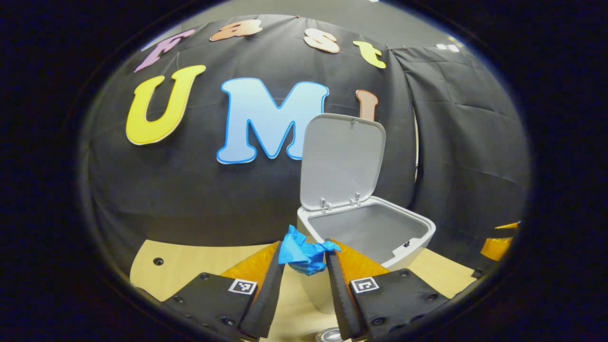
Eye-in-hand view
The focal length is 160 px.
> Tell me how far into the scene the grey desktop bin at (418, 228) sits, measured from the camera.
That's 23 centimeters.
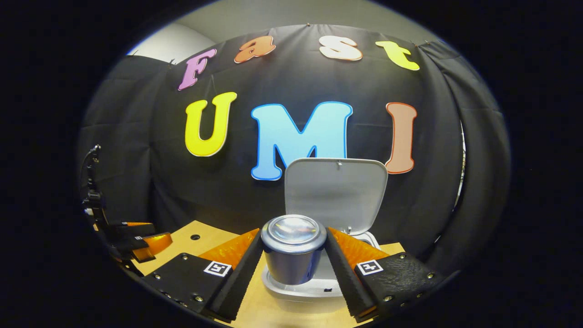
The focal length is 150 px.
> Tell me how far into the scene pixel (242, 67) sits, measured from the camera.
That's 45 centimeters.
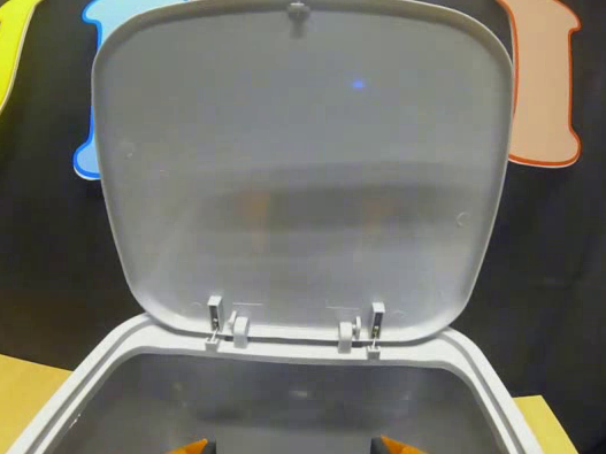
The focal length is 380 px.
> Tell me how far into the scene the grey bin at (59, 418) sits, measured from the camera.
That's 11 centimeters.
